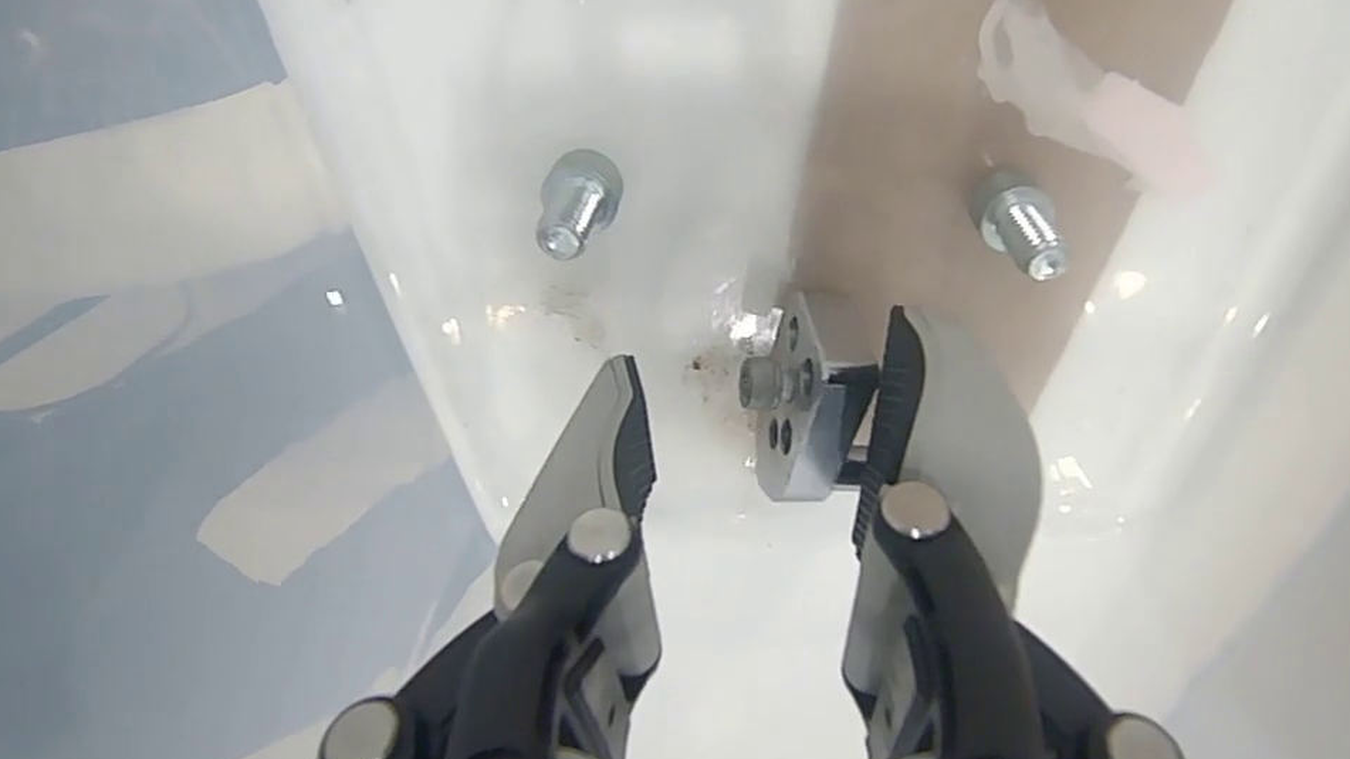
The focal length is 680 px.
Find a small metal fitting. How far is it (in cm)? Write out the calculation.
Pixel: (582, 189)
Endpoints: (541, 194), (614, 216)
Apparent size = sqrt((614 - 541)^2 + (216 - 194)^2) = 76 px
Actual size: about 1.3 cm
Depth = focal length * actual size / apparent size = 680 * 1.3 / 76 = 11.6 cm
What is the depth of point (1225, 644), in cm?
22.2
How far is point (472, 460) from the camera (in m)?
0.156
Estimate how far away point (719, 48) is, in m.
0.102
